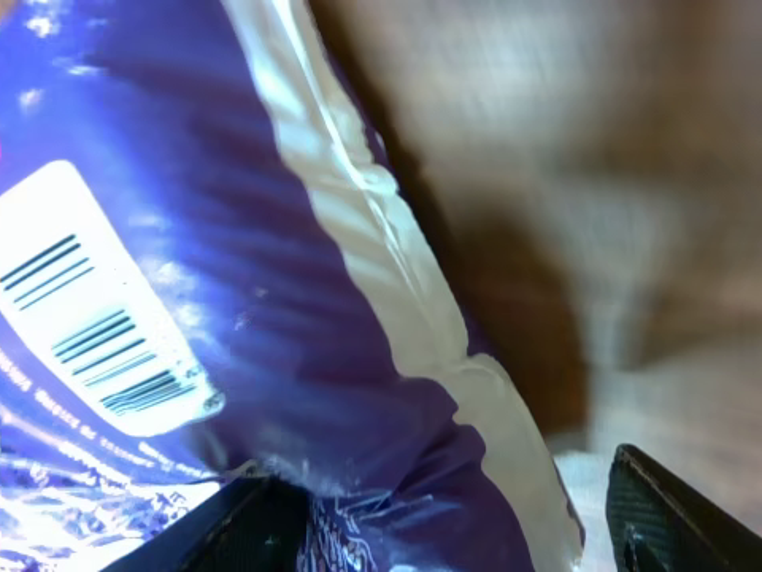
Estimate the sideways and vertical offset of the package from the gripper's line of sight. Round it. 4 cm to the left, 3 cm up
Estimate the sideways and vertical offset of the barcode at pixel (x=62, y=278) from the gripper's line of sight. Round it. 6 cm to the left, 4 cm up
